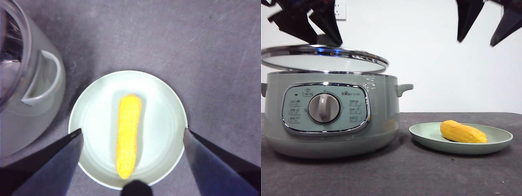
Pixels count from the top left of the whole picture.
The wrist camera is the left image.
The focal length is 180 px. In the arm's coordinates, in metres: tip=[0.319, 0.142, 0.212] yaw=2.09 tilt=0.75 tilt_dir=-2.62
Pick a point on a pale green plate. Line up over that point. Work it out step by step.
Pale green plate: pixel (91, 104)
Where the gripper would land: (132, 152)
Offset right in the picture: about -0.074 m
Offset up in the picture: about 0.086 m
Picture right, in the arm's axes = (cos(yaw), sin(yaw)) = (cos(2.09), sin(2.09)) = (-0.496, 0.868)
Picture up, in the arm's axes = (-sin(yaw), cos(yaw)) = (-0.868, -0.496)
Move = offset right * picture right + offset up * picture up = -0.074 * (-0.496, 0.868) + 0.086 * (-0.868, -0.496) = (-0.038, -0.107) m
Goal = tip + move = (0.319, 0.142) + (-0.038, -0.107) = (0.281, 0.035) m
Distance to move = sqrt((-0.038)^2 + (-0.107)^2) = 0.114 m
Already lined up (within 0.02 m)? 0.114 >= 0.02, so no
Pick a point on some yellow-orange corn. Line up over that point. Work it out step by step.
Yellow-orange corn: pixel (128, 135)
Where the gripper would land: (132, 152)
Offset right in the picture: about -0.005 m
Offset up in the picture: about 0.026 m
Picture right, in the arm's axes = (cos(yaw), sin(yaw)) = (cos(2.09), sin(2.09)) = (-0.496, 0.868)
Picture up, in the arm's axes = (-sin(yaw), cos(yaw)) = (-0.868, -0.496)
Move = offset right * picture right + offset up * picture up = -0.005 * (-0.496, 0.868) + 0.026 * (-0.868, -0.496) = (-0.020, -0.017) m
Goal = tip + move = (0.319, 0.142) + (-0.020, -0.017) = (0.299, 0.125) m
Distance to move = sqrt((-0.020)^2 + (-0.017)^2) = 0.026 m
Already lined up (within 0.02 m)? 0.026 >= 0.02, so no
